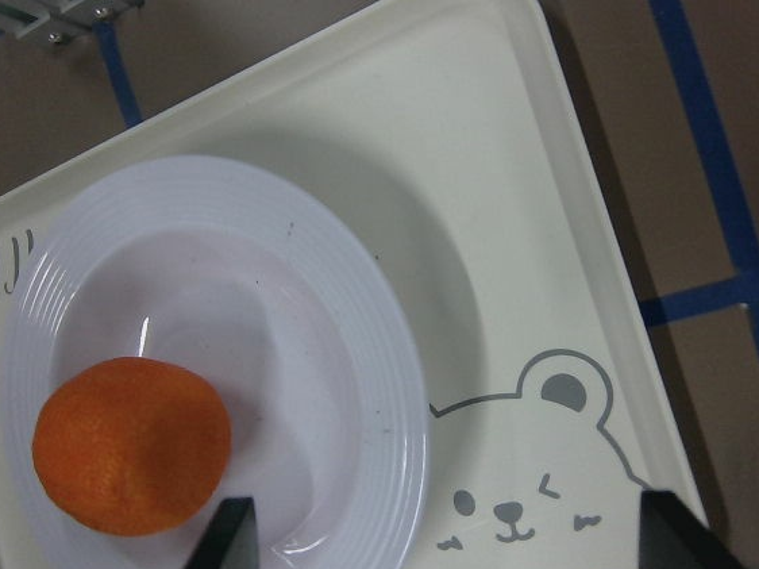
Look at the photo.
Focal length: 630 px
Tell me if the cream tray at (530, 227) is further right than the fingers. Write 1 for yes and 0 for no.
1
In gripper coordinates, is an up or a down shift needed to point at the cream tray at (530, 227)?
Up.
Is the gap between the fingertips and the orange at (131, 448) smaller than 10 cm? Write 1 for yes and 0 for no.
0
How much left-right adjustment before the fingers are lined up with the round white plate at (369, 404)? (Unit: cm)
Left 2.3 cm.
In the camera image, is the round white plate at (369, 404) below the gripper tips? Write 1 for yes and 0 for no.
0.
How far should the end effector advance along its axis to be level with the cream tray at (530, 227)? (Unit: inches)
3.7 in.
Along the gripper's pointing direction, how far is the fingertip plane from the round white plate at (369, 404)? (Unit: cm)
8.8 cm.
